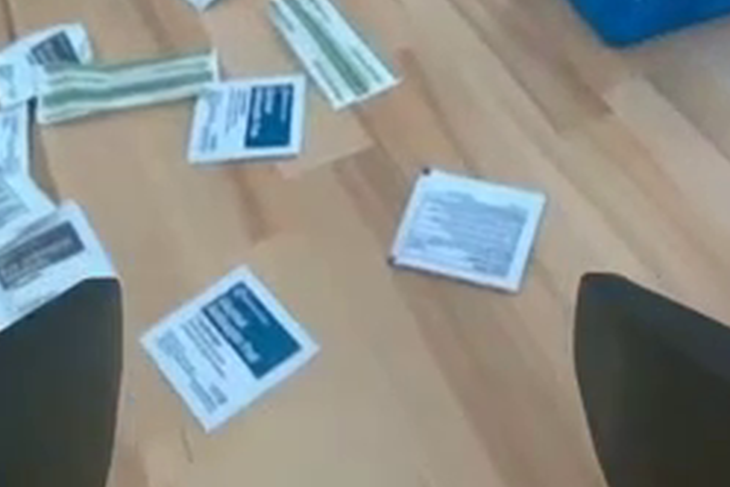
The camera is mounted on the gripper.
Q: Width across the blue-printed packet, please. (Unit: cm) Number only.
A: 4.9
Q: I'd like the distance from the camera to the blue-printed packet. (Unit: cm) Number only.
A: 34.8
